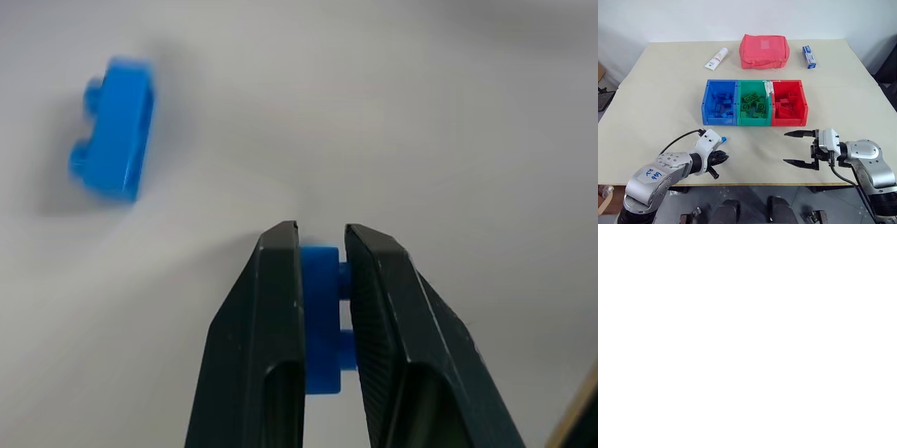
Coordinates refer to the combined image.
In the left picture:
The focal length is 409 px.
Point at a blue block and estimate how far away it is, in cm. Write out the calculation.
Position in the image: (324, 316)
Edges: (326, 246), (332, 394)
Apparent size = √((332 − 326)² + (394 − 246)²) = 148 px
True size ≈ 3.2 cm
Depth = focal length × true size / apparent size = 409 × 3.2 / 148 = 8.8 cm
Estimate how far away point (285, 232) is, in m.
0.091
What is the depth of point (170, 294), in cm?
10.2
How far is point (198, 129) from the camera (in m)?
0.115
